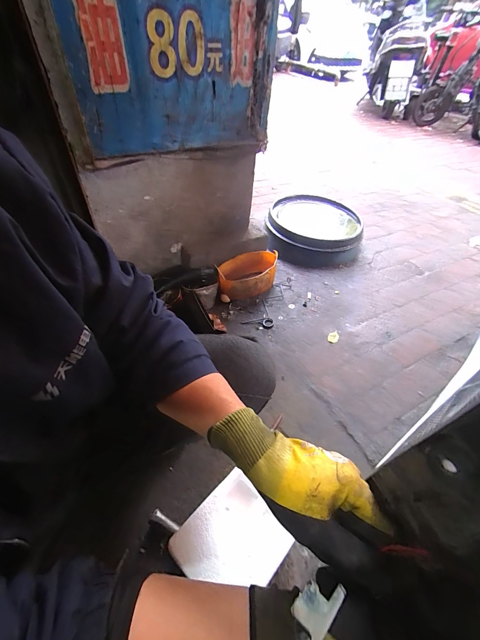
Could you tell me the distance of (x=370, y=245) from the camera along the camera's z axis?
4.312 ft

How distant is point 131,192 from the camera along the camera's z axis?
75.2cm

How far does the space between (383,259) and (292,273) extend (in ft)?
1.448

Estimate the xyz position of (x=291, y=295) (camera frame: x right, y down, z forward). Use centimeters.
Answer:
(19.3, -9.0, 105.9)

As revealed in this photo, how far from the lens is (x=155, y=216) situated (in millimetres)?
814

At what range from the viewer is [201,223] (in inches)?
35.16

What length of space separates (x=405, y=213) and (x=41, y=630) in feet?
6.064

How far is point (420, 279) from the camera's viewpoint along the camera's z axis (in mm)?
1179

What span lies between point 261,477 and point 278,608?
0.114 m

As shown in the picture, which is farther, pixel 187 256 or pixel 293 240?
pixel 293 240

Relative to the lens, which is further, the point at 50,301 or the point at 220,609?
the point at 220,609

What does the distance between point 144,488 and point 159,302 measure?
1.455ft

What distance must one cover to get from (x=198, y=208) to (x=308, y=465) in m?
0.783

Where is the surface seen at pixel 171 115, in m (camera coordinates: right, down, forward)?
(-0.161, -0.478, 0.660)

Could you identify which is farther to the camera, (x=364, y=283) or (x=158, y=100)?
(x=364, y=283)

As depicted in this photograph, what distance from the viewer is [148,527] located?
53.4 cm

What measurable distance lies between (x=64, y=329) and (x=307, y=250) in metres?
1.039

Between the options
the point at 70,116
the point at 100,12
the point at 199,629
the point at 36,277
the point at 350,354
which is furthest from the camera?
the point at 350,354

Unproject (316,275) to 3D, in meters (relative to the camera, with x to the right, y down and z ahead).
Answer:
(0.307, -0.179, 1.133)

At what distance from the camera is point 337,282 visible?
43.61 inches

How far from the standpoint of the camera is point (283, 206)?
1.302 m

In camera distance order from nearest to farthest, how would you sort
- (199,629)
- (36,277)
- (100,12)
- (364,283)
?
(36,277) < (199,629) < (100,12) < (364,283)

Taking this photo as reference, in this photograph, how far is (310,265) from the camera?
1.164 meters
